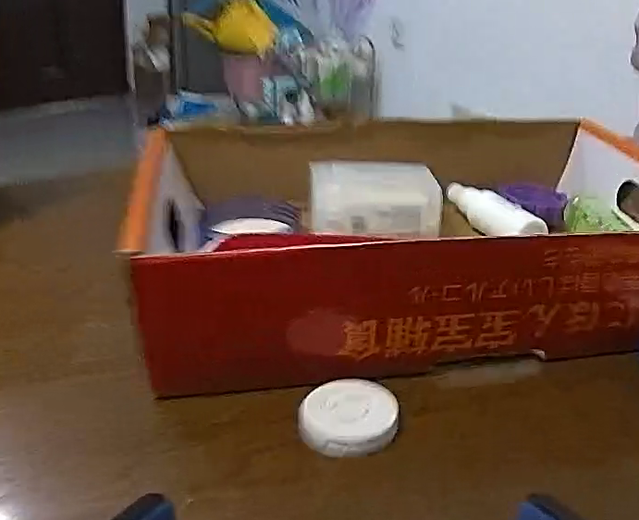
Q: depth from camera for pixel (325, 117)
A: 221 cm
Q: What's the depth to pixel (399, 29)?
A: 194 cm
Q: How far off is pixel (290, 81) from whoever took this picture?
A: 227 cm
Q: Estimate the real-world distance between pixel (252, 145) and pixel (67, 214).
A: 16 cm
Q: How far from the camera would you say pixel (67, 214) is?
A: 53 cm
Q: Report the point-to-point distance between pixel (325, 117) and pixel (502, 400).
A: 198 cm
